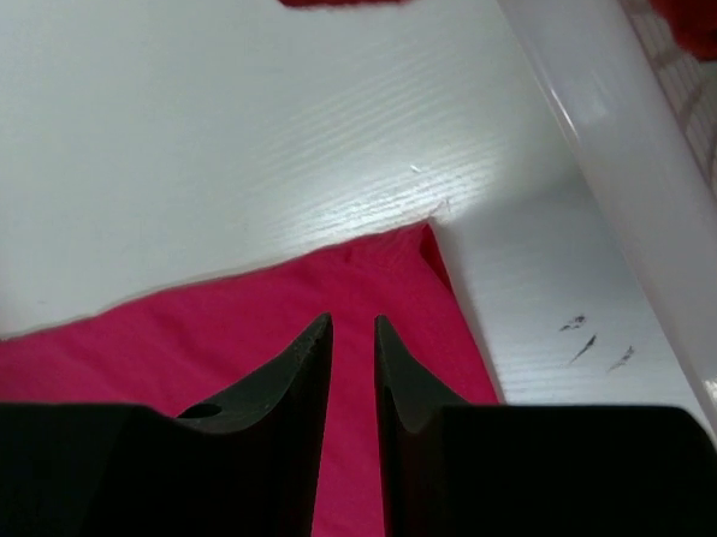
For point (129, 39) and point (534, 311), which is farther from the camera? Point (129, 39).
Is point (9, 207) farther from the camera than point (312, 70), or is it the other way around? Point (9, 207).
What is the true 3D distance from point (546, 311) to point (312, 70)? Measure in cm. About 13.8 centimetres.
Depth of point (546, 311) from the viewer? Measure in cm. About 18.6 centimetres.
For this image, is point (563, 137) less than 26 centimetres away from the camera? Yes.
